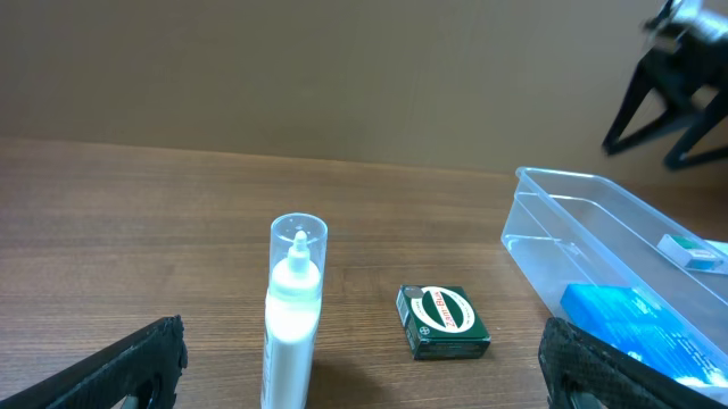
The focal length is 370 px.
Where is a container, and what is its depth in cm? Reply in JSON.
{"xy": [585, 232], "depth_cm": 33.0}
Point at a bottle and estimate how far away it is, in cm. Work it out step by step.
Position in the image: (291, 325)
Endpoints: (266, 309), (320, 314)
Size in the image = √((320 − 266)² + (314 − 309)²) = 54 px
True size ≈ 2.8 cm
Depth = focal length × true size / size in the image = 370 × 2.8 / 54 = 19.2 cm
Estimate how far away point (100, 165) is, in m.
0.490
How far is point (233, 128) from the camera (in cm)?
57.5
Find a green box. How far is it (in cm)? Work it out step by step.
Position in the image: (446, 331)
Endpoints: (402, 322), (481, 320)
Size in the image = √((481 − 402)² + (322 − 320)²) = 79 px
True size ≈ 6.8 cm
Depth = focal length × true size / size in the image = 370 × 6.8 / 79 = 31.8 cm
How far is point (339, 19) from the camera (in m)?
0.521
